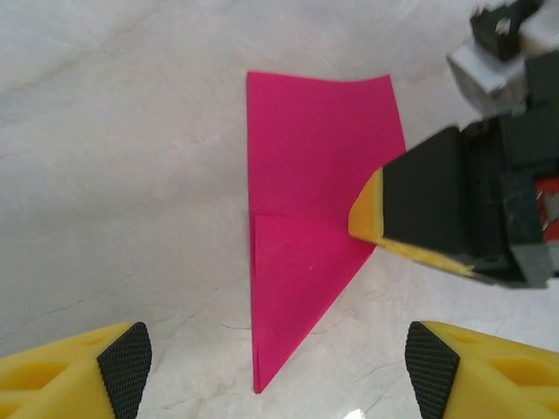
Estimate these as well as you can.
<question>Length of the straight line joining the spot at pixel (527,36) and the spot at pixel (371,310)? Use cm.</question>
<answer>Around 16.0 cm.</answer>
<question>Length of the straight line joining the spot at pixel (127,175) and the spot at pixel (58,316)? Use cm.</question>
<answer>Around 7.2 cm.</answer>
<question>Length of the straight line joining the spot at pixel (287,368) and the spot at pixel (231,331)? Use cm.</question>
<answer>Around 3.6 cm.</answer>
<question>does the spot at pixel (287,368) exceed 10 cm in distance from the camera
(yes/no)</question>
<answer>Yes.</answer>
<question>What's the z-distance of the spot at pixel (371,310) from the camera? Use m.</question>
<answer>Its depth is about 0.210 m.</answer>
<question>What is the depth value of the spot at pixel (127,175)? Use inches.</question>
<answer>Somewhere near 7.0 in.</answer>
